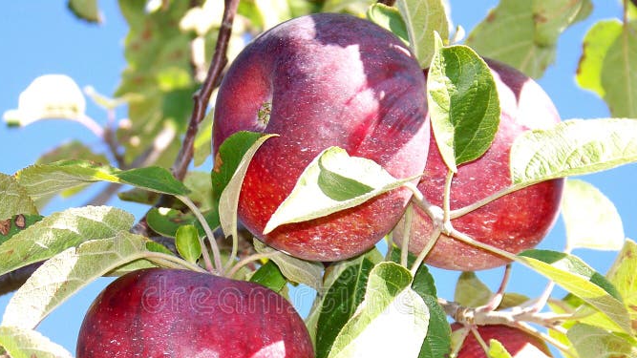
From the lens, the ripe apple @ (323, 115) is about 0.443 m away.
The straight-line distance between the ripe apple @ (323, 115) and pixel (506, 241) is 0.089 m.
A string stretched from pixel (276, 149) to pixel (360, 138) would measure 0.028 m.
Seen from the camera, pixel (506, 241) lies at a depth of 0.488 m.
Measured from the camera, pixel (360, 138) is 0.443 m away.
The estimated depth of pixel (297, 338) from the camera is 0.461 m.
